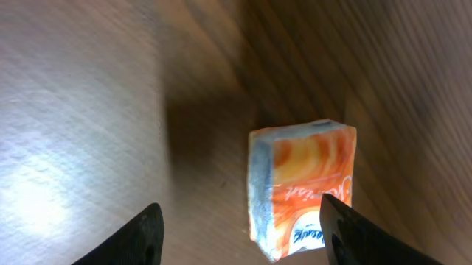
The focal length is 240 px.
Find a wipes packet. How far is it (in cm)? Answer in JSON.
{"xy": [302, 153], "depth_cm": 11.2}
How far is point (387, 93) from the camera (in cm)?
16.6
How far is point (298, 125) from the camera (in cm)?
14.6
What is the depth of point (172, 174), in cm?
13.2
